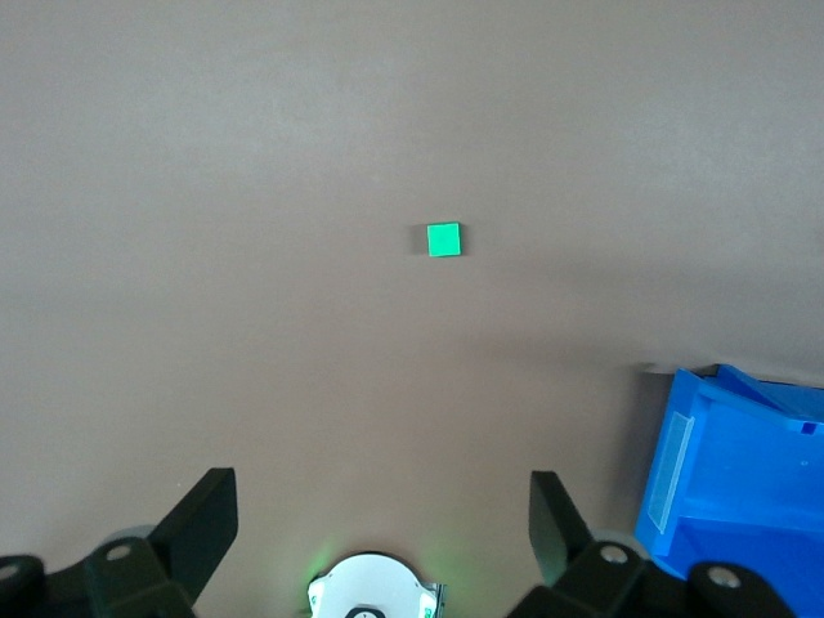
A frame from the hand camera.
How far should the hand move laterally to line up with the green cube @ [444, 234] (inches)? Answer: 1.7 inches to the right
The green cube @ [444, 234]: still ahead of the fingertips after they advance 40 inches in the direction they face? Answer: no
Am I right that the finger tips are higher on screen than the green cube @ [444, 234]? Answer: no
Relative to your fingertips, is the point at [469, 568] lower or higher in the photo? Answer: lower
